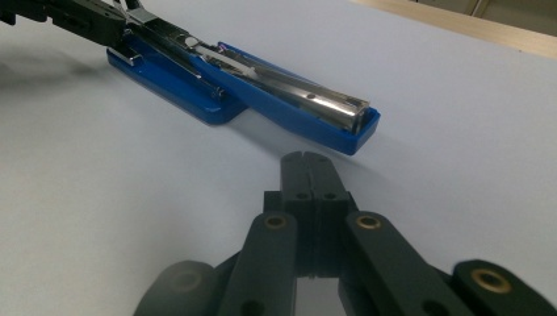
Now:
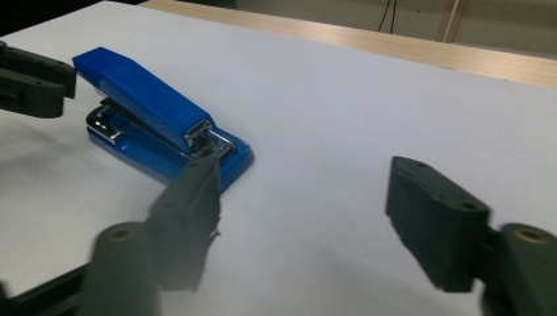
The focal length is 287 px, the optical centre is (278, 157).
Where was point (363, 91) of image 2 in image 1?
[377, 46]
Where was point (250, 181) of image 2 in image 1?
hidden
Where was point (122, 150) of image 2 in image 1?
[139, 73]
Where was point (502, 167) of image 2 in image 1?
[500, 124]
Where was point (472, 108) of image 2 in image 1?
[481, 72]
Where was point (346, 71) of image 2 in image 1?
[363, 27]
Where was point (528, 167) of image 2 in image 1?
[525, 127]
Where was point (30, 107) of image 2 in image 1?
moved
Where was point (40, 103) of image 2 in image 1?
moved
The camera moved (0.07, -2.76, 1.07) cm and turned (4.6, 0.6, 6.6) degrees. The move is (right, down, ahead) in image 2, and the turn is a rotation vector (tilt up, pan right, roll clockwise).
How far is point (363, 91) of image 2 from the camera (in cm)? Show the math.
In image 1: (377, 46)
Lens distortion: small
With the camera's turn undone = (377, 46) rotated by (-4.6, -0.6, -6.6) degrees = (359, 62)
Disparity in y = 62 − 91 = -29 px
Pixels from centre = 62 − 157 = -95 px
Depth = (focal length × move down − pixels from centre × move ahead) / disparity = (287 × (-2.76) − (-95) × 1.07) / (-29) = (-792.12 − (-101.65)) / (-29) = -690.47 / (-29) = 23.8 cm
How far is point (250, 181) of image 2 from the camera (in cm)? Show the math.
In image 1: hidden, so can't triangulate
Depth ≈ 17.7 cm
